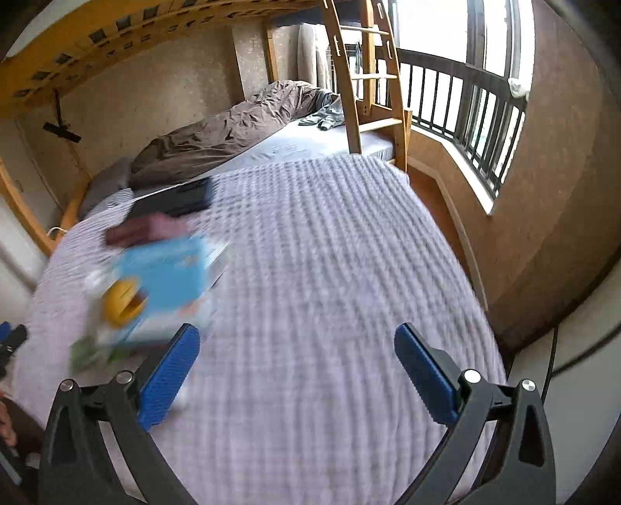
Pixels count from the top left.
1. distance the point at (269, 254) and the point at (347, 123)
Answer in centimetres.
~107 centimetres
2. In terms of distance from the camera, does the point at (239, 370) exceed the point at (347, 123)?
nope
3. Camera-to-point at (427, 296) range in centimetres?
~19 centimetres
